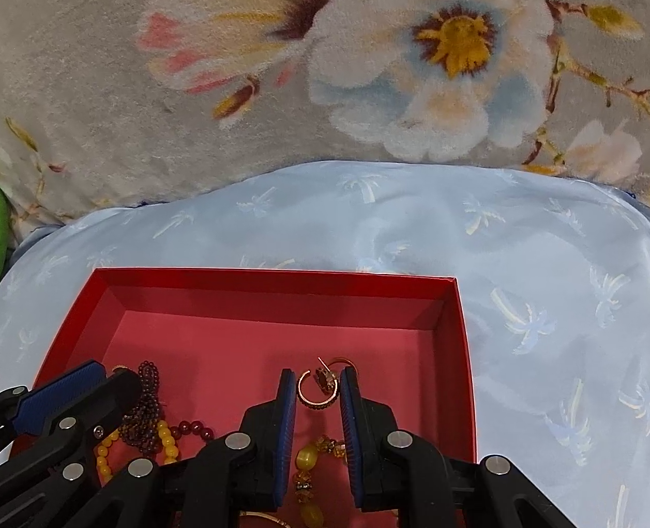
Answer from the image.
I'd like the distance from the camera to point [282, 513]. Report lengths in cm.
12 cm

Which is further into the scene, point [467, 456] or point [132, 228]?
Point [132, 228]

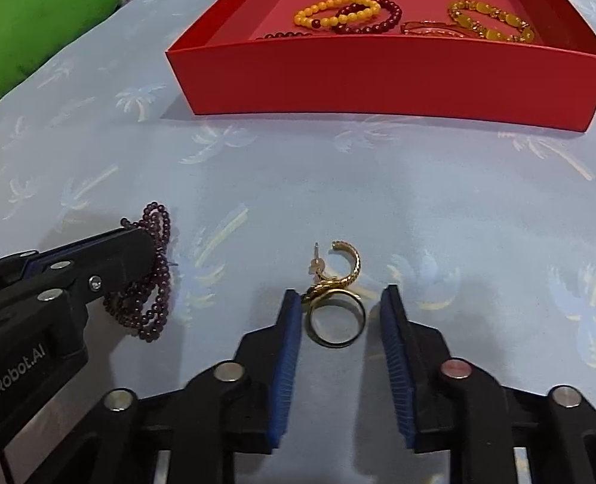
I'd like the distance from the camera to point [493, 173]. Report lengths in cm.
15 cm

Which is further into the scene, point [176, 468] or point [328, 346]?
Point [328, 346]

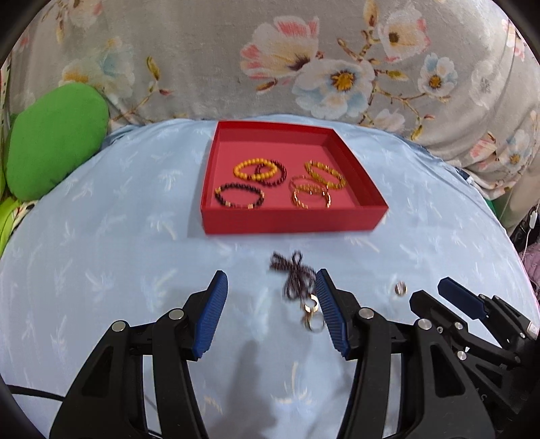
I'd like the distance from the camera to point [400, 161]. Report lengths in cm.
43 cm

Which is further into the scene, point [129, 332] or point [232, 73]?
Point [232, 73]

